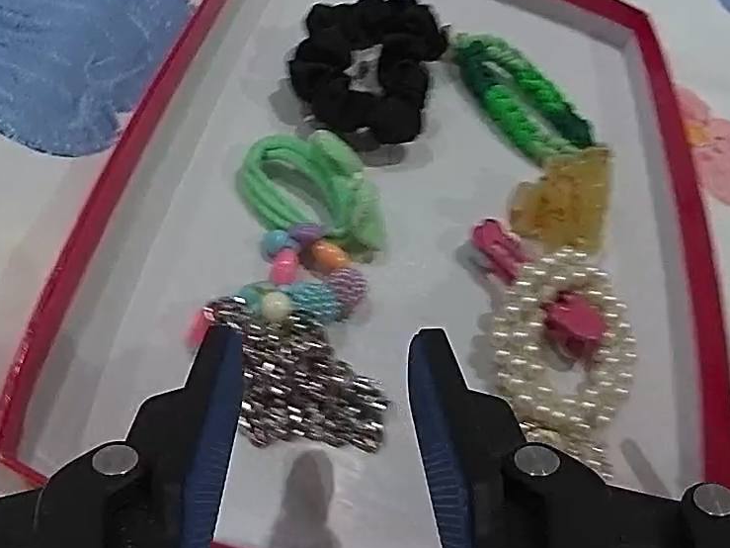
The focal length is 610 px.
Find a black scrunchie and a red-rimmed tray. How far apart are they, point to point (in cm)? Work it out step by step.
Black scrunchie: pixel (404, 29), depth: about 24.6 cm
Red-rimmed tray: pixel (163, 238), depth: about 18.5 cm
Difference in the image plane: about 11.7 cm
Depth difference = 24.6 - 18.5 = 6.1 cm
Distance = sqrt(difference in the image plane^2 + depth difference^2) = sqrt(11.7^2 + 6.1^2) = 13.2 cm
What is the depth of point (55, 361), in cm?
14.9
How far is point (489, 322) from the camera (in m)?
0.196
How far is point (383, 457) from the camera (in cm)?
16.2
